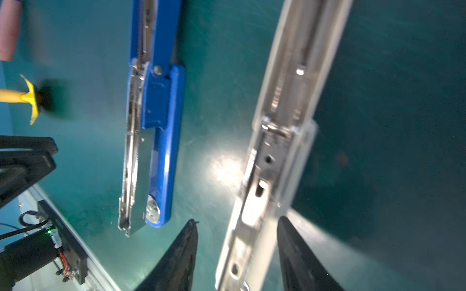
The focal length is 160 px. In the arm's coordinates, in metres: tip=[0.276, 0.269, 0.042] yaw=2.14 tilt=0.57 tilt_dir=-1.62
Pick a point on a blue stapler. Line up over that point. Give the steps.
Blue stapler: pixel (156, 82)
Spot straight below the gripper: (237, 220)
Offset right in the picture ≈ -0.065 m
Offset up in the picture ≈ 0.080 m
Picture right, in the arm's axes = (cos(yaw), sin(yaw)) = (cos(2.14), sin(2.14)) = (-0.539, 0.842)
Picture up, in the arm's axes = (-sin(yaw), cos(yaw)) = (-0.842, -0.539)
Move = offset right × picture right + offset up × picture up = -0.065 × (-0.539, 0.842) + 0.080 × (-0.842, -0.539) = (-0.032, -0.098) m
New position = tip + move = (0.276, 0.269) + (-0.032, -0.098) = (0.244, 0.171) m
Distance to move = √((-0.032)² + (-0.098)²) = 0.103 m
Lined up before moving (within 0.02 m)? 0.103 ≥ 0.02, so no
